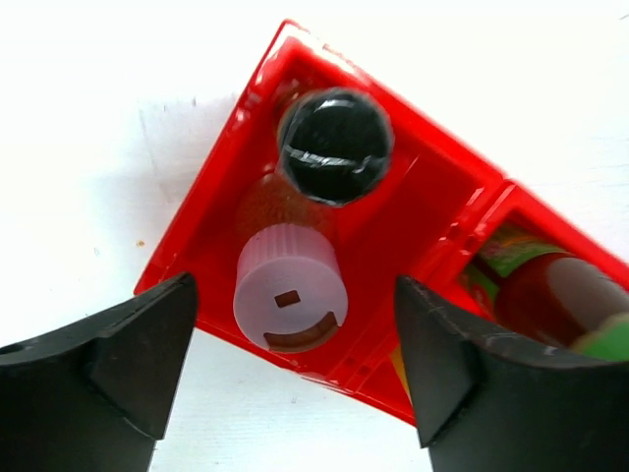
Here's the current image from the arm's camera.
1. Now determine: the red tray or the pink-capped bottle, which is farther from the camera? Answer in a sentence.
The red tray is the farther one.
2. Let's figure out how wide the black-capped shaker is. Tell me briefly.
Roughly 0.04 metres.
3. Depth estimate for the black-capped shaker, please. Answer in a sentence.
Its depth is about 0.13 metres.
